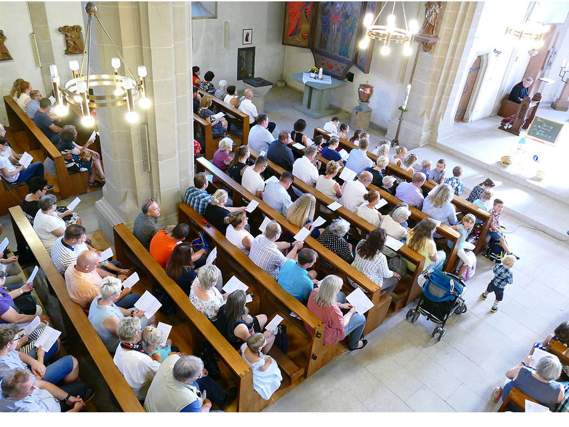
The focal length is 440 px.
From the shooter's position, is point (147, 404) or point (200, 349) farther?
point (200, 349)

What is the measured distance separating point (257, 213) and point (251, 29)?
764 cm

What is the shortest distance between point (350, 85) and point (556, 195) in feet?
18.5

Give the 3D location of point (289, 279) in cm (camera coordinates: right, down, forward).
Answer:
(6, 71, 473)

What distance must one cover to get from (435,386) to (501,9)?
8.48 m

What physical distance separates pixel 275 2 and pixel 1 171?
8.25 meters

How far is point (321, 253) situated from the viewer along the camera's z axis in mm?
5323

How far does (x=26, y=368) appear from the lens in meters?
3.57

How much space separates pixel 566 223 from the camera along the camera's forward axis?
7938 mm

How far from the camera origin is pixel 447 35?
890 cm

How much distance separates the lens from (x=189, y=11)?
16.9 feet

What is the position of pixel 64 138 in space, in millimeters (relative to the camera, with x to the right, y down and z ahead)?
(-3517, -1200, 7106)

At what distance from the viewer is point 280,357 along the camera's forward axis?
187 inches

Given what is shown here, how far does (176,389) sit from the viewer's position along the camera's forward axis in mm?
3345

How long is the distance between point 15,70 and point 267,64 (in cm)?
651

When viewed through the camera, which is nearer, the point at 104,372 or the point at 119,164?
the point at 104,372

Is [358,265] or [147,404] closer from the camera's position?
[147,404]

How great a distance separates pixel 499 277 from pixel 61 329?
5.27 metres

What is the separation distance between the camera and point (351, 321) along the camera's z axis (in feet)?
15.7

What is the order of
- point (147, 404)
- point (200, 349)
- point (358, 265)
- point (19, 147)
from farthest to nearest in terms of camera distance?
point (19, 147) > point (358, 265) > point (200, 349) > point (147, 404)

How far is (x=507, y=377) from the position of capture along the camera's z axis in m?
4.56

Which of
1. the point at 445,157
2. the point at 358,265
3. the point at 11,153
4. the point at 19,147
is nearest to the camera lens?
the point at 358,265

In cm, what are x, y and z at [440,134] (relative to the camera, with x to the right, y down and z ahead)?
(363, -184, 1025)
